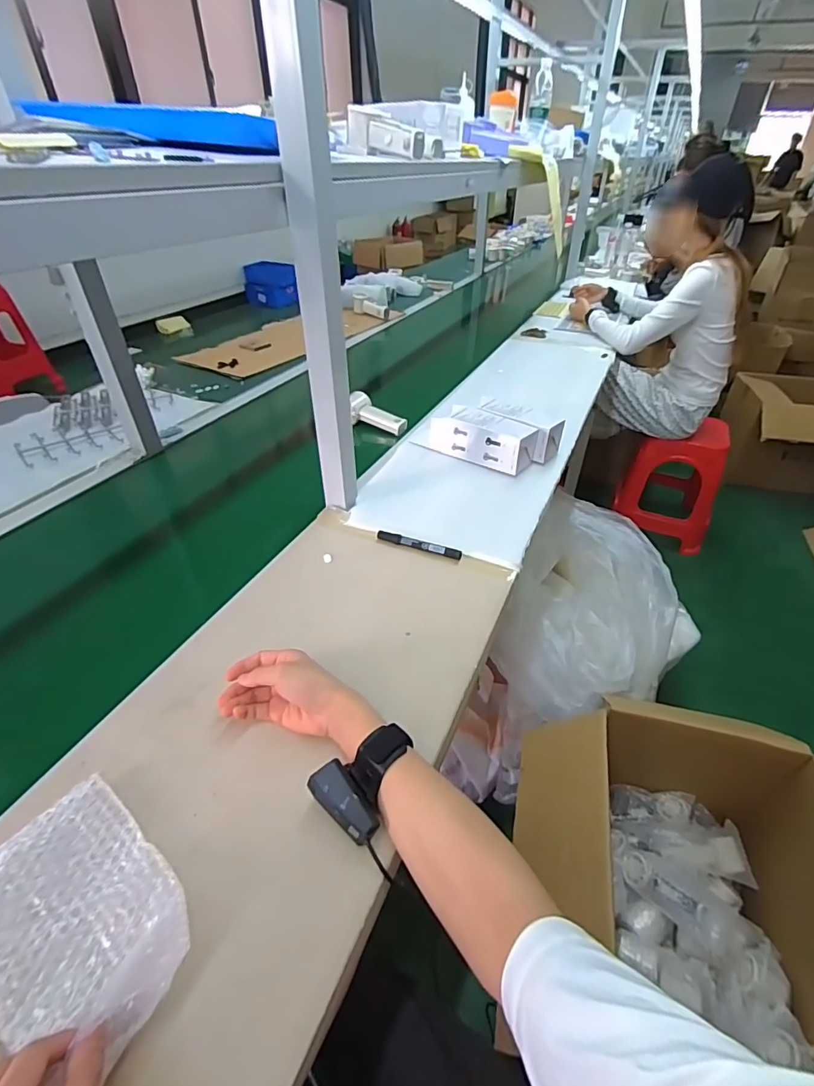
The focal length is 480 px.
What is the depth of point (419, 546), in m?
0.72
